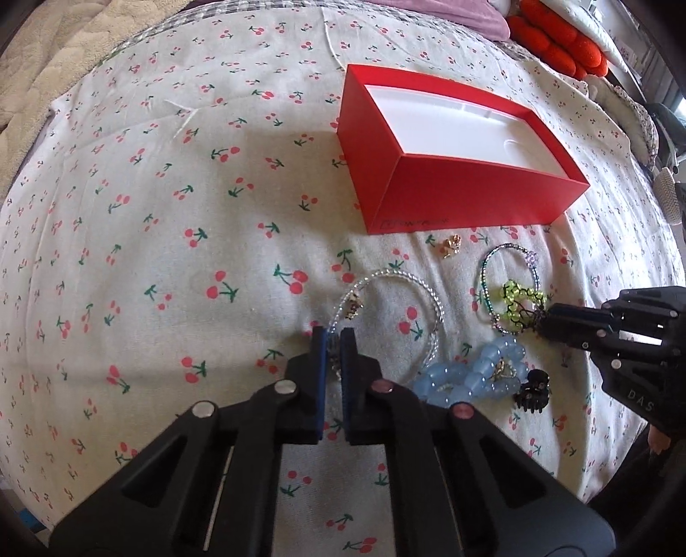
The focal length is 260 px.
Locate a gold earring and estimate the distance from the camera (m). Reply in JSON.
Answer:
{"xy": [448, 246], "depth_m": 0.145}

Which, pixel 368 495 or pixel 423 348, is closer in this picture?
pixel 368 495

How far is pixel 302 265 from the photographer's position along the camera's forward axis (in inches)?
5.08

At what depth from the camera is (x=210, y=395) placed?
3.89 inches

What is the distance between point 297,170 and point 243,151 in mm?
36

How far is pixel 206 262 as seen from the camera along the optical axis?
0.12 meters

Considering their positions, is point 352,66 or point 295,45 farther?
point 295,45

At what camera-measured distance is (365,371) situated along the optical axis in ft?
0.29

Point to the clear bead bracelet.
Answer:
(424, 291)

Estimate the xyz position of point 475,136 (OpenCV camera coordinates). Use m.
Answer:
(0.098, -0.091, 0.144)

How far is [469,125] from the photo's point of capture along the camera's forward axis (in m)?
0.15

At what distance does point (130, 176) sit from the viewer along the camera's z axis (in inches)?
5.27

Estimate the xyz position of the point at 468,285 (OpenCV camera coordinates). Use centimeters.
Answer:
(7.9, 0.9, 13.8)

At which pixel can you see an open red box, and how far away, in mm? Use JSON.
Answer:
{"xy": [454, 188], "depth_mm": 114}

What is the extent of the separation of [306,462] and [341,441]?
1.9cm

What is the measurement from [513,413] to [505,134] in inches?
7.88

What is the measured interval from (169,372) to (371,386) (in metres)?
0.09

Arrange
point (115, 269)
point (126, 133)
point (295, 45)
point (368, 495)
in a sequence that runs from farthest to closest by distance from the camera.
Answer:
point (295, 45), point (126, 133), point (115, 269), point (368, 495)

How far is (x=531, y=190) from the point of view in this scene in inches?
4.74

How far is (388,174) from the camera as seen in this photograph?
104 mm
